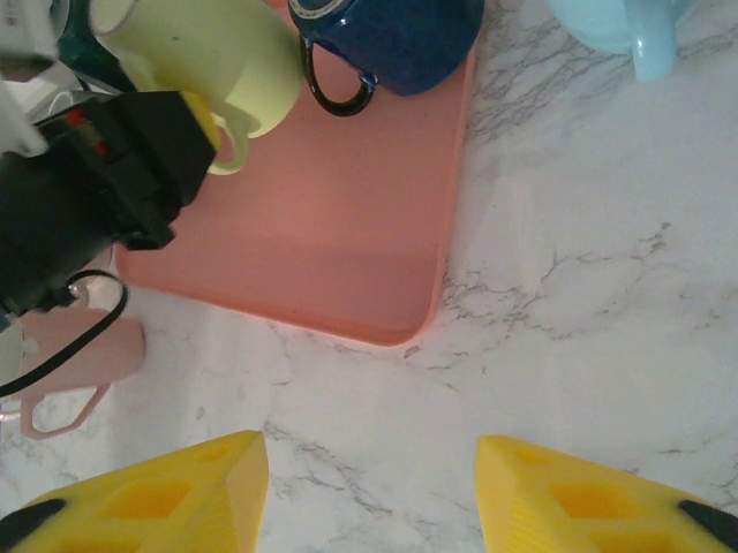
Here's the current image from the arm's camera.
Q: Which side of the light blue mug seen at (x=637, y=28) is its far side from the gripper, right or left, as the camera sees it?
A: right
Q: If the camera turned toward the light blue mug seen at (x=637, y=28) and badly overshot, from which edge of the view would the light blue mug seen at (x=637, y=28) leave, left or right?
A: left
